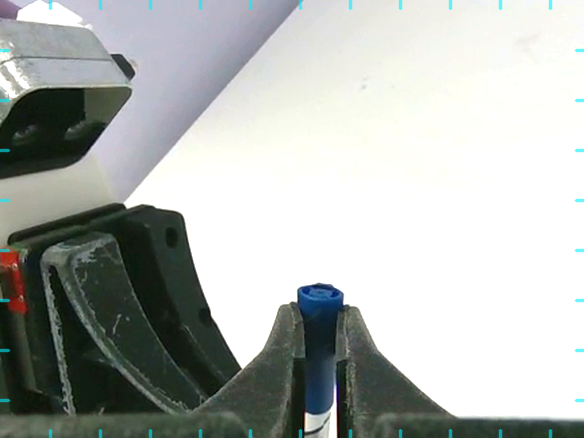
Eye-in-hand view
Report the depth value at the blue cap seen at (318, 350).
12.8 cm.
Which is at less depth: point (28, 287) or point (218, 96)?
Point (28, 287).
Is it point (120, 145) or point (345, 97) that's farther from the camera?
Point (120, 145).
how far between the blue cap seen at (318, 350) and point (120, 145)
68.1 cm.
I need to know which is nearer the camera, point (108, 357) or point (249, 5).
Point (108, 357).
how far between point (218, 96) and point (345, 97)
22.4 cm.
